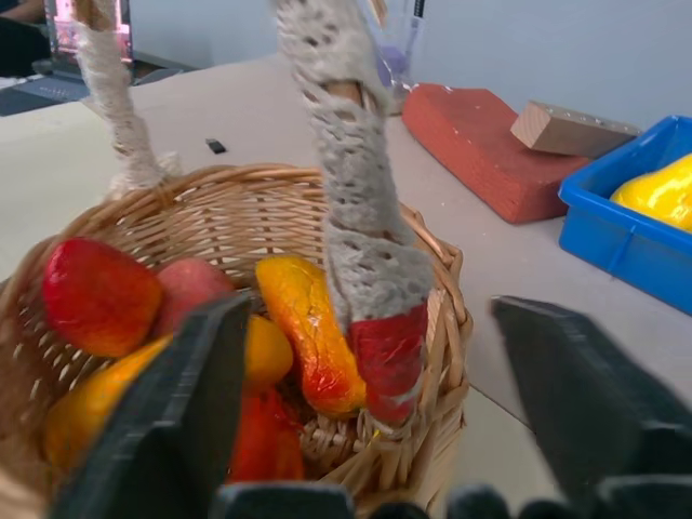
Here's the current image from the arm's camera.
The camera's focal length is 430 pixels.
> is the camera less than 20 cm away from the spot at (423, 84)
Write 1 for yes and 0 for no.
0
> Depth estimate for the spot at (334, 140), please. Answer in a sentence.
From the look of it, the spot at (334, 140) is 6.7 cm from the camera.
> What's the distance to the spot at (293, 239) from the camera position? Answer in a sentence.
From the look of it, the spot at (293, 239) is 27.4 cm from the camera.
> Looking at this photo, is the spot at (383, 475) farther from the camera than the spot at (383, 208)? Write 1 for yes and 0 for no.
1
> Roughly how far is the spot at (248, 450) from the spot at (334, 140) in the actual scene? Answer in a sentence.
The segment joining the spot at (248, 450) and the spot at (334, 140) has a length of 12.1 cm.
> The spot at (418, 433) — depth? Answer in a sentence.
The spot at (418, 433) lies at roughly 11.9 cm from the camera.
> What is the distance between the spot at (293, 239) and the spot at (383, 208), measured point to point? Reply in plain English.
Straight-line distance, the spot at (293, 239) to the spot at (383, 208): 20.6 cm.
